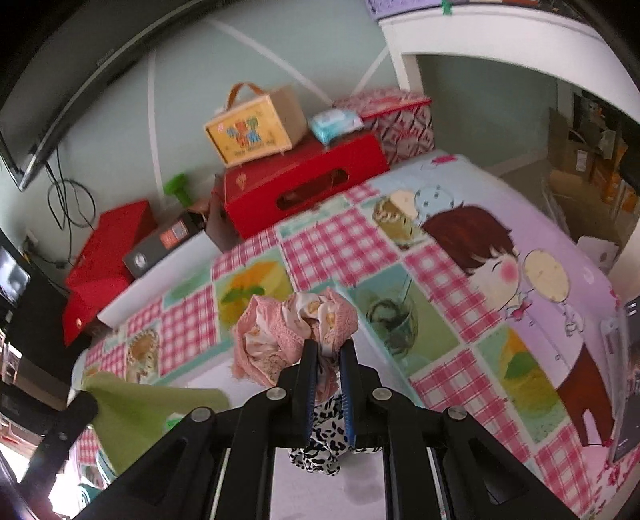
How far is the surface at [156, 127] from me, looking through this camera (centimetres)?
about 43.7 centimetres
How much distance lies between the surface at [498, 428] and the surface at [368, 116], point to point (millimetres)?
about 543 millimetres
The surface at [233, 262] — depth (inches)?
about 14.2 inches
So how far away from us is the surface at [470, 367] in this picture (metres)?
about 0.174 metres
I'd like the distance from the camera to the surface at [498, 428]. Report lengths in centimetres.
about 13.4 centimetres
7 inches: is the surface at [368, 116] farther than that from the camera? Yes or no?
yes
